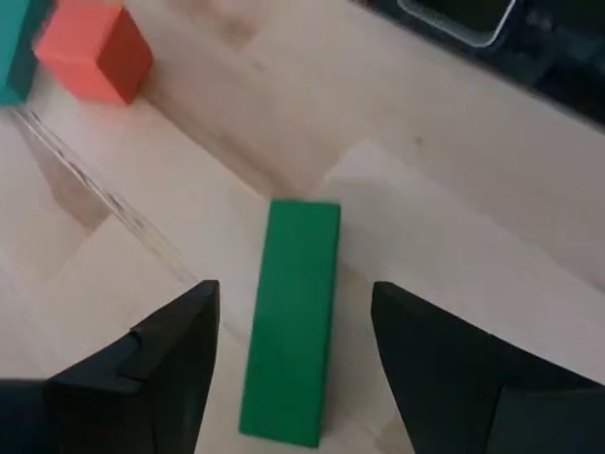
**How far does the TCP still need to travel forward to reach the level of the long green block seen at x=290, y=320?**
About 10 mm

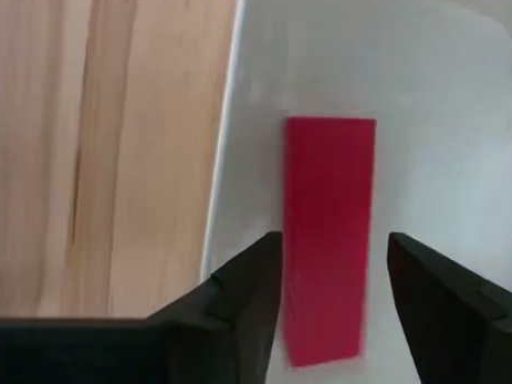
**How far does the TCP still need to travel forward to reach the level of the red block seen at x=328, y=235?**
About 11 mm

